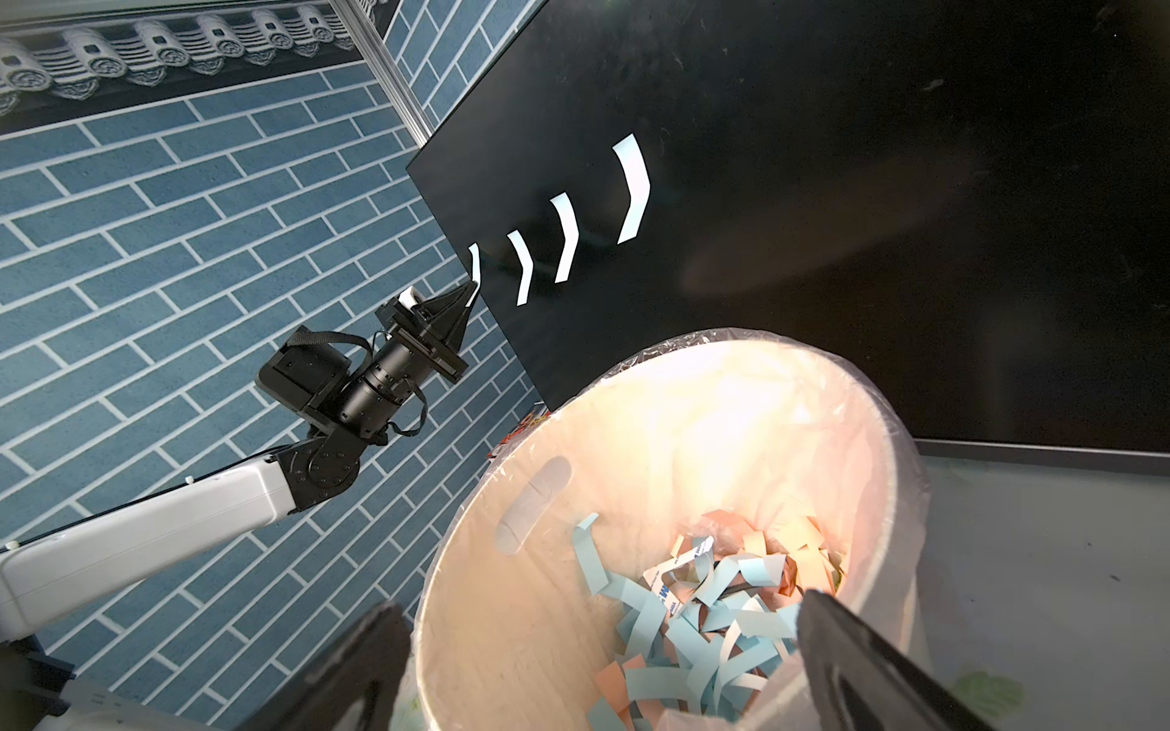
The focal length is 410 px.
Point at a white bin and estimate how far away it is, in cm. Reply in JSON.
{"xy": [733, 420], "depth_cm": 32.5}
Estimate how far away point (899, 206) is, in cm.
22.8
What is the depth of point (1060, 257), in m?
0.199
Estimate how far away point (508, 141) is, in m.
0.370
